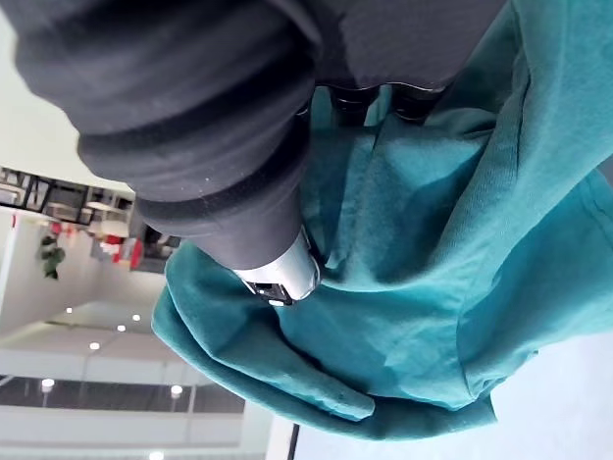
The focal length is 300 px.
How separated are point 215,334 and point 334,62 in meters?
0.102

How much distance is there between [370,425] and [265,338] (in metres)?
0.070

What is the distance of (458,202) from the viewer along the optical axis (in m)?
0.086

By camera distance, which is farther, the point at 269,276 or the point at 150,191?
the point at 269,276

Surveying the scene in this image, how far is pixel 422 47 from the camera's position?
0.063 metres

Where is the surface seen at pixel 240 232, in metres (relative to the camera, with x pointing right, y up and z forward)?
(-0.017, -0.001, 0.074)

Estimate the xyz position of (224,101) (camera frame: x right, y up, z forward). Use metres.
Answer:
(-0.014, 0.021, 0.050)

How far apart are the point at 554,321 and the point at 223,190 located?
13.1cm

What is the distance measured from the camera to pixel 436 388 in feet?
0.436

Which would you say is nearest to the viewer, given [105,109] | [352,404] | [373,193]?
[105,109]

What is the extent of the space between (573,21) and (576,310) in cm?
10.4

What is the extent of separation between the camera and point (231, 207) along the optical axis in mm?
65

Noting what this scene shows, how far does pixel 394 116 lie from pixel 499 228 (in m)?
0.047

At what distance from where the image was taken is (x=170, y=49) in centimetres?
4.2

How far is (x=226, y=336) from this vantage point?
118 mm

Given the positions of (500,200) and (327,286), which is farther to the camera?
(327,286)

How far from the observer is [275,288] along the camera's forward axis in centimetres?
9.8

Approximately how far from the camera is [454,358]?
0.424 feet

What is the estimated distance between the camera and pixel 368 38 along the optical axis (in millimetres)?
62

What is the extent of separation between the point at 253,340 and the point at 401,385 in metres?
0.071

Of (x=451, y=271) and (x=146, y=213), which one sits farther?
(x=451, y=271)

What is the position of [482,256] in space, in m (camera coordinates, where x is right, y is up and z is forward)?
(0.058, -0.009, 0.100)

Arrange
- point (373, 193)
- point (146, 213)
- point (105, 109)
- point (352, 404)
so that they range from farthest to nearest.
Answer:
point (352, 404) > point (373, 193) > point (146, 213) > point (105, 109)
